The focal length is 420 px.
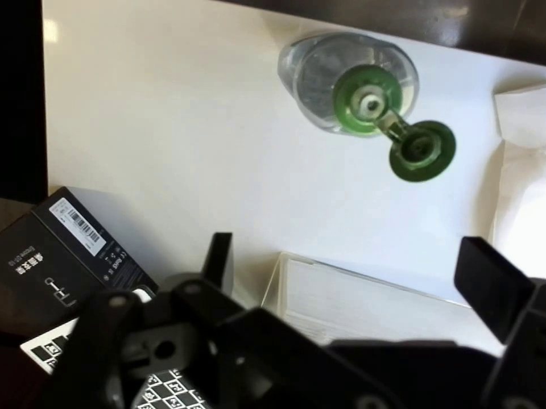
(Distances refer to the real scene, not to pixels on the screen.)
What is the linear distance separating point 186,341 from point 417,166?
0.117 metres

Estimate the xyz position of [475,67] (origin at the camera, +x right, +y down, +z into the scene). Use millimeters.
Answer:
(183, -124, 383)

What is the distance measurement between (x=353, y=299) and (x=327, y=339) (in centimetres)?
8.1

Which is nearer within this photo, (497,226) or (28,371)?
(497,226)

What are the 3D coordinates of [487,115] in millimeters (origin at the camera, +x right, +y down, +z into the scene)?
(203, -85, 399)

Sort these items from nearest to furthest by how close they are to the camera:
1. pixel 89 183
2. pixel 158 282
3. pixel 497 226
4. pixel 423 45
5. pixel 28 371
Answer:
1. pixel 423 45
2. pixel 497 226
3. pixel 89 183
4. pixel 158 282
5. pixel 28 371

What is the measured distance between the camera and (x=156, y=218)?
45.7 cm

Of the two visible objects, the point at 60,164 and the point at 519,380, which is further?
the point at 60,164

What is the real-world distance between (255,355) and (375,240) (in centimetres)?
39.1

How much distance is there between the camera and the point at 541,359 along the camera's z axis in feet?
0.275

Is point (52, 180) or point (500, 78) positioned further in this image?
point (52, 180)

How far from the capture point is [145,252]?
0.475m

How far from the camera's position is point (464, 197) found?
0.433m

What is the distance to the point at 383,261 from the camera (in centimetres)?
46.7

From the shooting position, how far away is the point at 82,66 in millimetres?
392

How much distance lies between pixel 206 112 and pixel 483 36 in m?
0.264

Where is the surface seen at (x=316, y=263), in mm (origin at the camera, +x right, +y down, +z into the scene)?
(49, 66, 470)

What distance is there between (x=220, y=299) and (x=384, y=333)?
32.0 centimetres

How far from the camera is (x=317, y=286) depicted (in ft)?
1.410

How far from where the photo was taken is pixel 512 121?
386 mm

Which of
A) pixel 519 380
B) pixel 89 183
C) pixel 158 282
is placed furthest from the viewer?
pixel 158 282

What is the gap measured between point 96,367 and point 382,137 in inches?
14.62

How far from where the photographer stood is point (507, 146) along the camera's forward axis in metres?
0.403
